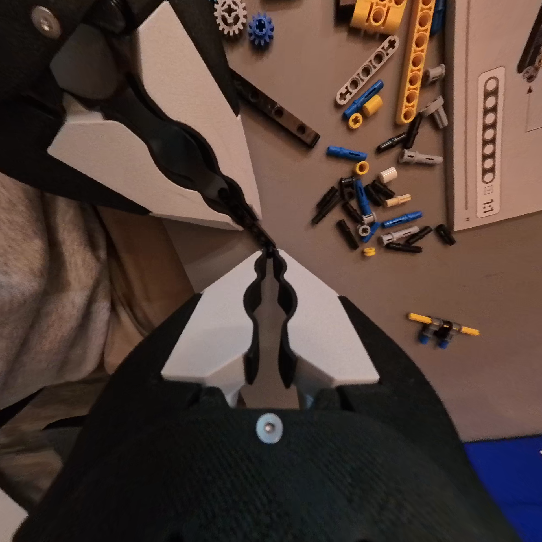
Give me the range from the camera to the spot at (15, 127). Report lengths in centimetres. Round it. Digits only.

7

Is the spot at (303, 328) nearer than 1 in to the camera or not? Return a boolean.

False

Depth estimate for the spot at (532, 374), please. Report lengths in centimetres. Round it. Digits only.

19

